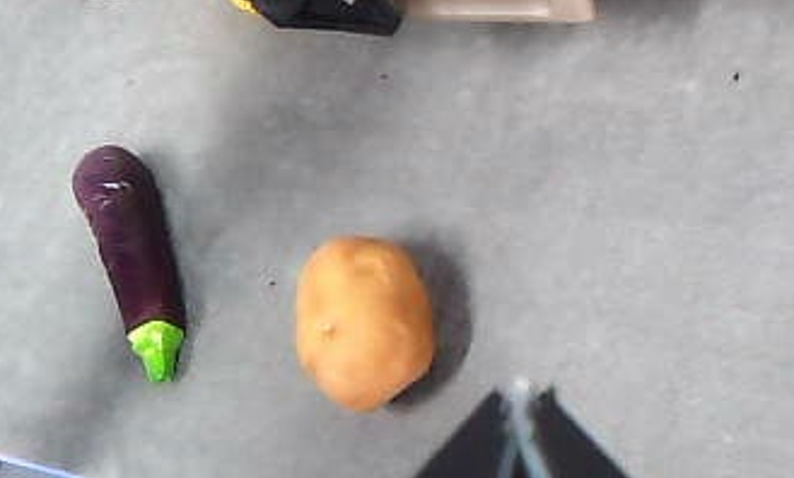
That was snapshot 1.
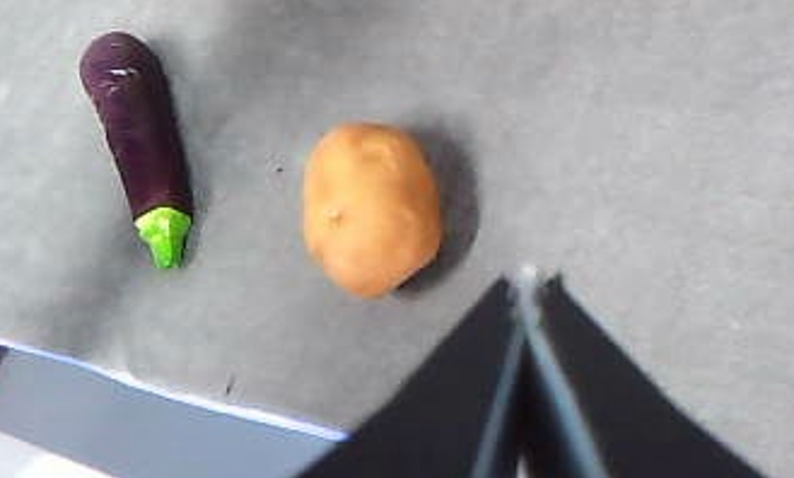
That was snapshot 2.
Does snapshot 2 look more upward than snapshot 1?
No
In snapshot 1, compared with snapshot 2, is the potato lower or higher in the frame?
Lower
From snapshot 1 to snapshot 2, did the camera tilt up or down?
Down
